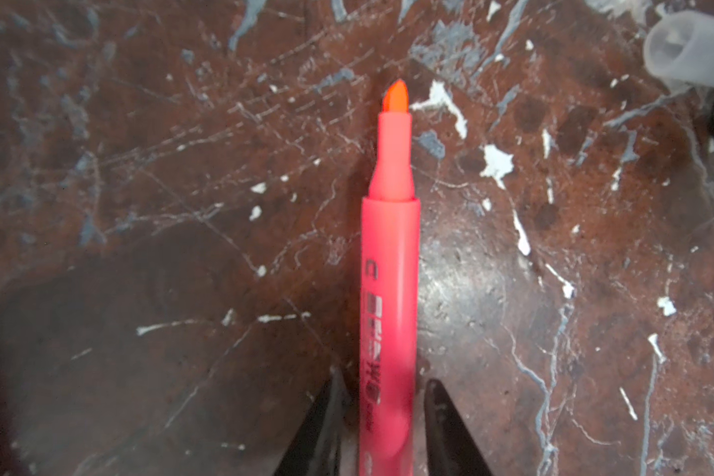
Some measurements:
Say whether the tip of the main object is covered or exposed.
Its tip is exposed, with no cap on it.
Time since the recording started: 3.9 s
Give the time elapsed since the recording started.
3.9 s
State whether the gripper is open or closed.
Partly open
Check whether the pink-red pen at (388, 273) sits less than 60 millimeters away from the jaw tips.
yes
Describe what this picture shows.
A pinkish-red marker with an orange tip lies on a worn, dark reddish-brown surface with white and grey marks, with dark gripper fingers on either side of its lower end.
